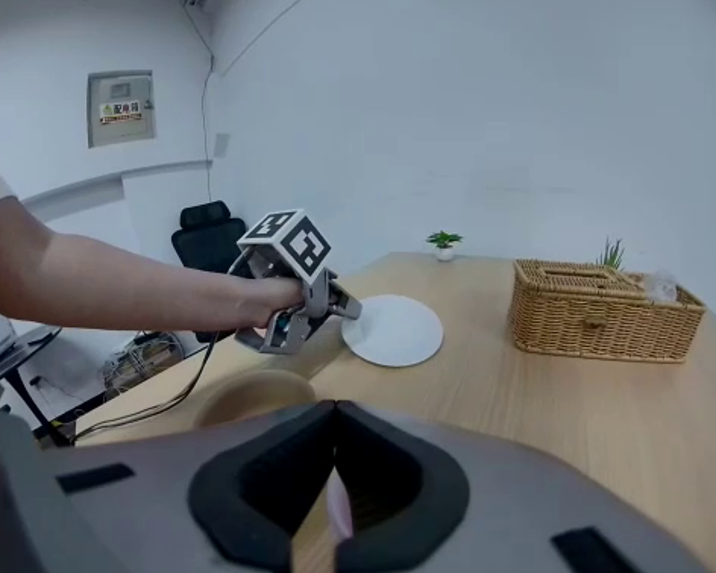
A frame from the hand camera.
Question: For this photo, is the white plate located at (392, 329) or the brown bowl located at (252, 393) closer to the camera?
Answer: The brown bowl.

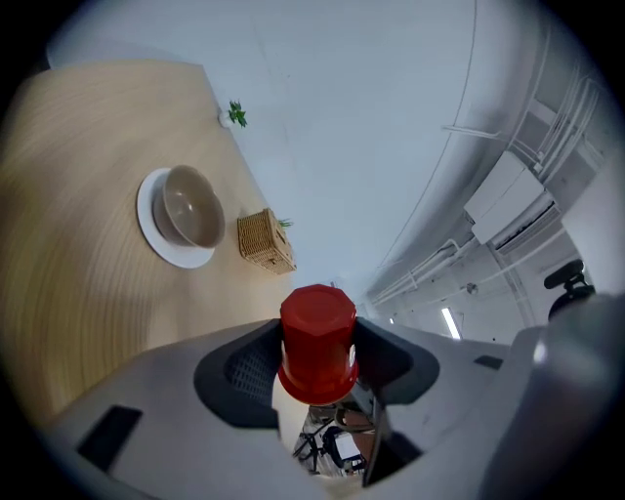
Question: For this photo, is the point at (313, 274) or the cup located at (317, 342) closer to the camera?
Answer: The cup located at (317, 342).

